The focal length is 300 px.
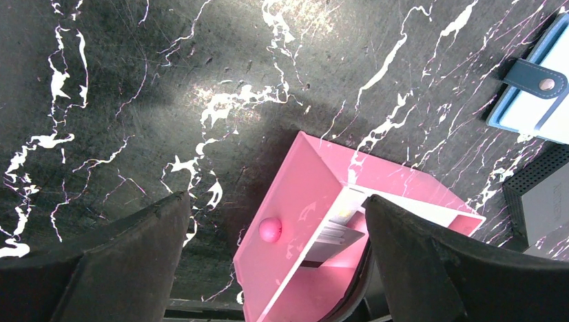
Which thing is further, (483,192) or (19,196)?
(483,192)

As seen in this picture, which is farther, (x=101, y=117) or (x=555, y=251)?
(x=555, y=251)

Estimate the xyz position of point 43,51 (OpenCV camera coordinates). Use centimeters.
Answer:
(-12.9, -5.9, 15.6)

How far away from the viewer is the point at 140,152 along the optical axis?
20.3cm

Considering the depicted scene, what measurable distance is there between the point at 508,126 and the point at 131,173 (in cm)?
34.8

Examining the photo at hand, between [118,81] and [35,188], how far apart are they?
0.314ft

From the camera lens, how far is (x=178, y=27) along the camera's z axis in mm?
171

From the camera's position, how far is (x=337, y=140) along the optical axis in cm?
25.3

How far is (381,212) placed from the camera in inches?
5.01

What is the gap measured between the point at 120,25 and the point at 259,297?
0.205 meters

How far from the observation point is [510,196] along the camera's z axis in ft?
1.246

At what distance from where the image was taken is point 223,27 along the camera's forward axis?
17.8 centimetres

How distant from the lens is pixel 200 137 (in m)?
0.211

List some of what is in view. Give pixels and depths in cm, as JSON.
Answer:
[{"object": "tray", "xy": [297, 196], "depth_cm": 21.8}]

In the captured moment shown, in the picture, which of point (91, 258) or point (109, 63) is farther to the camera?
point (109, 63)

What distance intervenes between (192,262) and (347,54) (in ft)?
0.739

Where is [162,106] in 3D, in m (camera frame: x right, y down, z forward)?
(-0.079, -0.035, 0.191)

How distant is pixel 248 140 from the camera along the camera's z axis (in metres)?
0.225
